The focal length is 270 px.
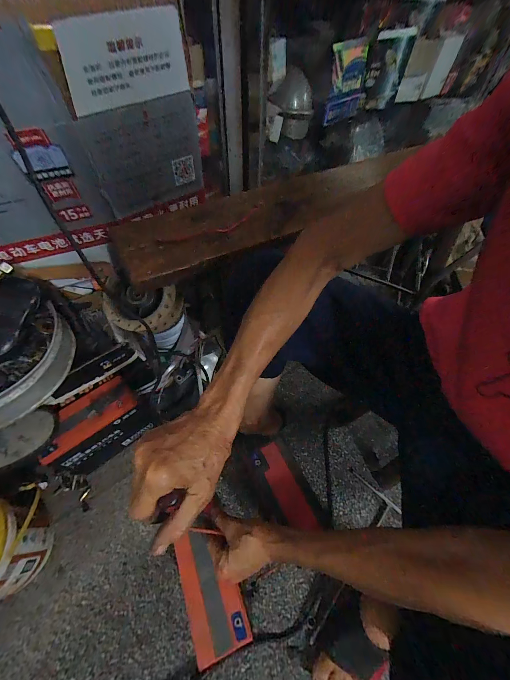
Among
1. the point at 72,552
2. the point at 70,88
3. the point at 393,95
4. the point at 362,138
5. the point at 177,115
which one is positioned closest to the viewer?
the point at 70,88

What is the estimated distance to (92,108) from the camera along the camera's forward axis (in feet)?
1.244

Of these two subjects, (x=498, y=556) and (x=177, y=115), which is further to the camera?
(x=177, y=115)

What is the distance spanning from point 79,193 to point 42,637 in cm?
77.2

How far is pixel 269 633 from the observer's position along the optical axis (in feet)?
1.576

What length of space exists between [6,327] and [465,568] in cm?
62.9

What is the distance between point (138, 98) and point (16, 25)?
0.137 meters

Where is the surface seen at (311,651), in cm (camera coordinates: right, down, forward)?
(9.7, 53.5, 46.3)

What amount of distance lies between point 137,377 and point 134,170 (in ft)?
1.419

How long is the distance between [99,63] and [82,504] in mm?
767

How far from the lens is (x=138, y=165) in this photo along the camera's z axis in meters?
0.472

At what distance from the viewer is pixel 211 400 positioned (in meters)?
0.274

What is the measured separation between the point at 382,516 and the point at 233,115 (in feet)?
3.023

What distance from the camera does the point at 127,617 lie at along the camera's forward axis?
0.489 metres

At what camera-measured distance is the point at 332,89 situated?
0.677 metres

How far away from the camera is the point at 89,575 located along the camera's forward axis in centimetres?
51.9

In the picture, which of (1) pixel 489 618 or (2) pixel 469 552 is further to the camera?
(2) pixel 469 552

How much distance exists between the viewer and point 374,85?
780 mm

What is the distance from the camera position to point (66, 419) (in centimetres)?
50.1

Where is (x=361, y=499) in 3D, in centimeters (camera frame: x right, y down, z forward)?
(24.0, 36.1, 61.1)

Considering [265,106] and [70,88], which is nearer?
[70,88]

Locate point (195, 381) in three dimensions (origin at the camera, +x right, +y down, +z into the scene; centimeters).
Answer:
(-16.1, 11.2, 72.6)

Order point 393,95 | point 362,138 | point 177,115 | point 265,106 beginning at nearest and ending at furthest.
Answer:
point 177,115 < point 265,106 < point 393,95 < point 362,138
